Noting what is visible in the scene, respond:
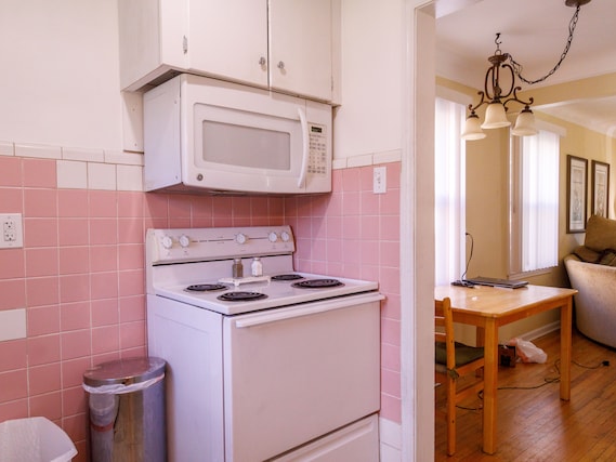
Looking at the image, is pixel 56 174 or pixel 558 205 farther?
pixel 558 205

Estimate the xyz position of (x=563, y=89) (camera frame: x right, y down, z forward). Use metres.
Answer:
(2.31, -1.28, 3.89)

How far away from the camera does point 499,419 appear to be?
2.71m

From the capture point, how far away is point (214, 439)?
1439 millimetres

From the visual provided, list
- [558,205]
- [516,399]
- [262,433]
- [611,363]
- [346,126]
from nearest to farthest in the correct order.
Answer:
1. [262,433]
2. [346,126]
3. [516,399]
4. [611,363]
5. [558,205]

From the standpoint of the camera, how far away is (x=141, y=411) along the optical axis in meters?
1.57

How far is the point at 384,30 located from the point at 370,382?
4.82 ft

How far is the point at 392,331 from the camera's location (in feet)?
5.92

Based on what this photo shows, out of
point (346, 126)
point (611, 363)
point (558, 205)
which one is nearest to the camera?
point (346, 126)

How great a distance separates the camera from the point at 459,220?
11.2ft

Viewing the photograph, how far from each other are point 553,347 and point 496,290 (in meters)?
1.74

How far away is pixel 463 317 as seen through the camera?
2.48 metres

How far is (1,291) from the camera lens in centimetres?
154

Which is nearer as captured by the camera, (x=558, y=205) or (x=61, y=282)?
(x=61, y=282)

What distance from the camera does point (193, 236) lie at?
1.93 metres

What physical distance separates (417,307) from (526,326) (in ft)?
10.4

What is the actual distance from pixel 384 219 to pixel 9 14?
1.59 meters

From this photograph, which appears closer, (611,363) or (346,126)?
(346,126)

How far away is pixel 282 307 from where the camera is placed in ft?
4.97

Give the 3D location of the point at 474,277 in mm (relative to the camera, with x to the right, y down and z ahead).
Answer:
(1406, 392, 3628)

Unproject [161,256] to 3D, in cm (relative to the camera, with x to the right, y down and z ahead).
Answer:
(-61, 11, 181)

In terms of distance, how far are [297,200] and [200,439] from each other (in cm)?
118

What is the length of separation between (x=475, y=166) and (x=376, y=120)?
2194 millimetres
